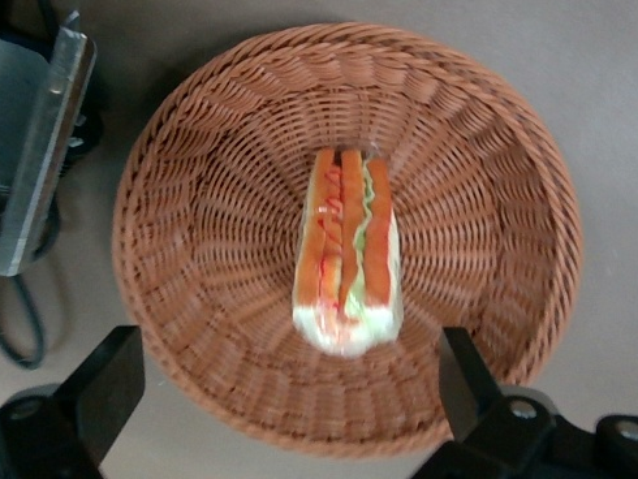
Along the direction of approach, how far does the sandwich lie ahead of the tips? Something like 9.9 centimetres.
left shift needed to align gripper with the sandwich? no
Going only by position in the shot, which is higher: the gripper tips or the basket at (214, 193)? The basket at (214, 193) is higher in the shot.
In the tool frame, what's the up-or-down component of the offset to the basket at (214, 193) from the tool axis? Move 0.7 centimetres up.
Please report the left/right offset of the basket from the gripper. It's 6.9 centimetres left.
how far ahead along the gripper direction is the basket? That'd be 19.2 centimetres.
